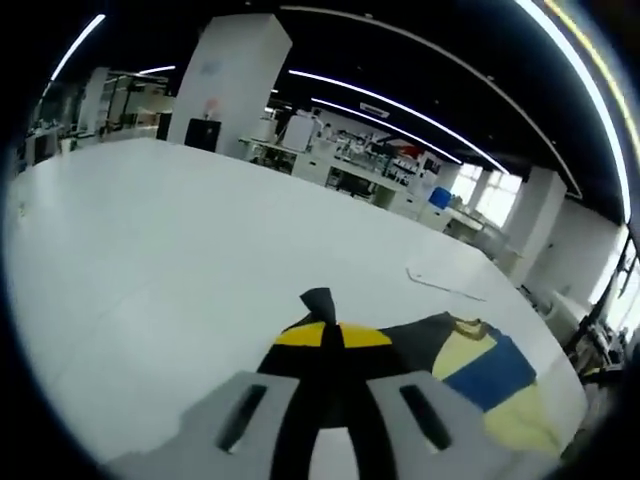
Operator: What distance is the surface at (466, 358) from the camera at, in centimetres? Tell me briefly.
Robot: The camera sees the surface at (466, 358) at a depth of 26.0 centimetres.
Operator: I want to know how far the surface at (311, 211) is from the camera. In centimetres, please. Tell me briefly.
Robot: The surface at (311, 211) has a depth from the camera of 65.0 centimetres.
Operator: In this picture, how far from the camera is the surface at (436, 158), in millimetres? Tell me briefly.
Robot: The z-distance from the camera to the surface at (436, 158) is 6423 millimetres.
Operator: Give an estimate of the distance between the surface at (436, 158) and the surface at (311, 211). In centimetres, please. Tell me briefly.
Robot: The estimated distance from the surface at (311, 211) to the surface at (436, 158) is 740.2 centimetres.
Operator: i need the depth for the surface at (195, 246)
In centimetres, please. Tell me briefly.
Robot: Looking through the camera, the surface at (195, 246) is about 31.1 centimetres away.
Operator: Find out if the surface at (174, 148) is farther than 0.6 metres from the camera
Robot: Yes.
